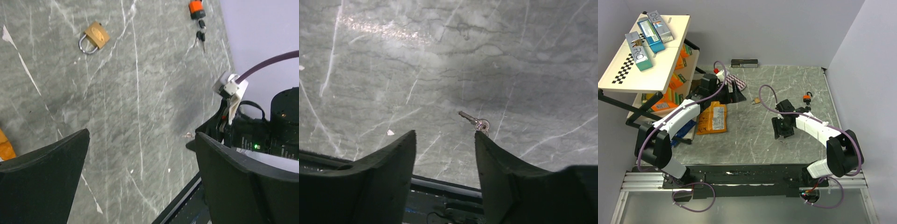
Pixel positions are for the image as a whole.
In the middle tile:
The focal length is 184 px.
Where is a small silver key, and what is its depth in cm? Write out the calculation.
Position in the image: (474, 123)
Edges: (458, 113), (488, 129)
Size in pixels = √((488 − 458)² + (129 − 113)²) = 34 px
Real size ≈ 3.6 cm
Distance from the camera = focal length × real size / size in pixels = 184 × 3.6 / 34 = 19.5 cm
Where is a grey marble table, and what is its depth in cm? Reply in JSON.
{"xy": [393, 70], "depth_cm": 16.4}
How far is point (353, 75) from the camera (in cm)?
17.2
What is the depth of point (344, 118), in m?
0.208
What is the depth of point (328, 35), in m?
0.152
